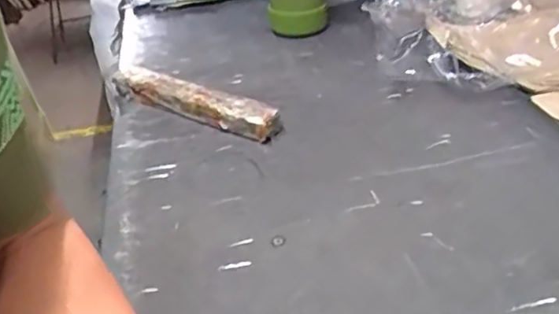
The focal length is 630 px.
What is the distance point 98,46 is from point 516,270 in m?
1.26

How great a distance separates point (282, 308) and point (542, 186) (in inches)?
11.57

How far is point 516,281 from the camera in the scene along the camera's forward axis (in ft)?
1.66

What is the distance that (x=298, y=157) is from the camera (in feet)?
2.34

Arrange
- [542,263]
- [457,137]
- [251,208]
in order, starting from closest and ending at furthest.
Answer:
1. [542,263]
2. [251,208]
3. [457,137]

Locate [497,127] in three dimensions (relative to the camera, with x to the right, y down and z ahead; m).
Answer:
(0.251, -0.035, 0.719)

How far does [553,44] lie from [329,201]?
505mm

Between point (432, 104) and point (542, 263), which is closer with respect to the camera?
point (542, 263)

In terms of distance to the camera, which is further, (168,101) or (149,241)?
(168,101)

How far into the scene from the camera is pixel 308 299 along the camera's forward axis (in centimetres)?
50.9

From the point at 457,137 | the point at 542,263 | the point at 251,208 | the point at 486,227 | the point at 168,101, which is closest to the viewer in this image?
the point at 542,263

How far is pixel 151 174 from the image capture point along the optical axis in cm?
69.4

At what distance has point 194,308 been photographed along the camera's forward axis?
20.35 inches

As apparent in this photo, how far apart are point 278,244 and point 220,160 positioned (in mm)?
174

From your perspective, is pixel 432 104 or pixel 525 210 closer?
pixel 525 210

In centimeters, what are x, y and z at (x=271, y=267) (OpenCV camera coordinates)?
(-0.7, 9.7, 54.7)

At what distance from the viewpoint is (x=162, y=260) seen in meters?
0.56

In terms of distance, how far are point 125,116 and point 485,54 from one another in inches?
19.93

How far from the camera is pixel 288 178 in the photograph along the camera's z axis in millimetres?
678

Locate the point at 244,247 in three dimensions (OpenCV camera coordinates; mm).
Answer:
(-32, 82, 567)

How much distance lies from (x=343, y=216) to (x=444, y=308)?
0.491ft

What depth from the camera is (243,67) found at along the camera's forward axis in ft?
3.17

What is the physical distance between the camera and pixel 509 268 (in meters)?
0.52
